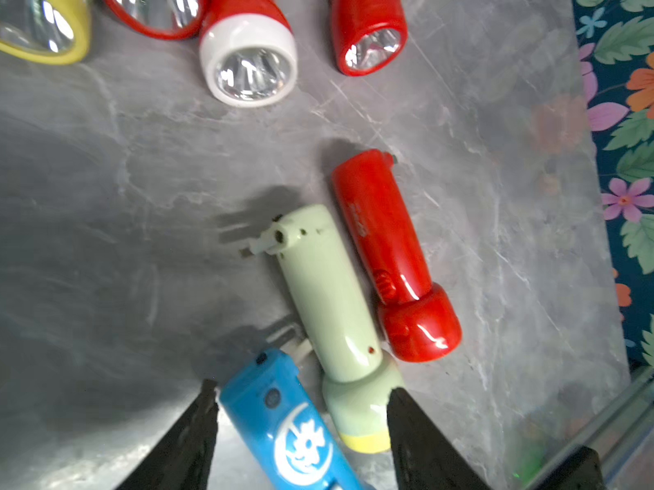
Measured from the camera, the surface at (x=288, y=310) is 0.162 meters away.
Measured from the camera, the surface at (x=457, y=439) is 0.223 meters away.
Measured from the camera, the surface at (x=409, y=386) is 0.203 meters away.
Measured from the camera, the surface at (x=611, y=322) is 0.381 meters away.
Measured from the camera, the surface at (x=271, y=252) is 0.142 meters away.
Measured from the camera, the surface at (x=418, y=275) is 0.167 meters away.
